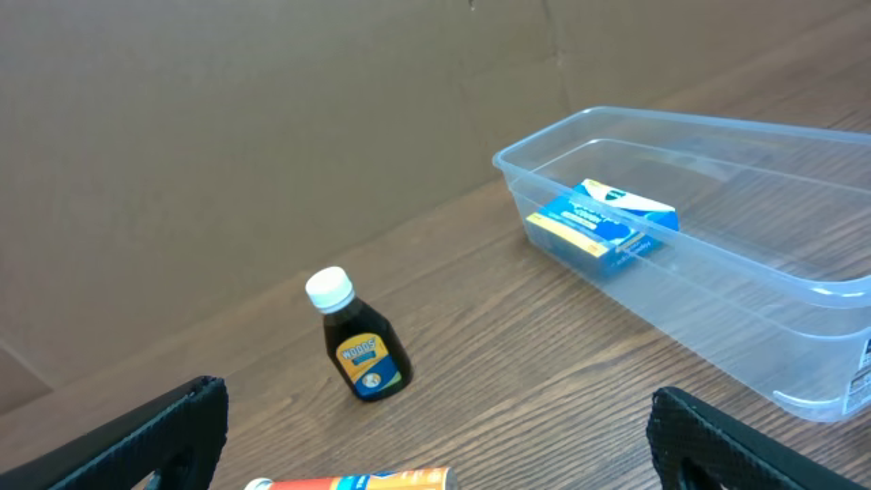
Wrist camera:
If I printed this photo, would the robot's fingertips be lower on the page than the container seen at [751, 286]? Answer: Yes.
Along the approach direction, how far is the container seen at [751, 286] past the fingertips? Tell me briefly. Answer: Estimated 11 centimeters.
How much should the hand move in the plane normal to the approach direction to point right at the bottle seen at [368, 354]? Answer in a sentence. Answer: Move the gripper 5 centimeters to the left and 14 centimeters down.
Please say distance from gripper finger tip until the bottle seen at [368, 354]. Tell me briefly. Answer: Something like 24 centimeters.
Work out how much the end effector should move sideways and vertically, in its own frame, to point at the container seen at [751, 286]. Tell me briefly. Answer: You'd move 15 centimeters to the right and 4 centimeters down.
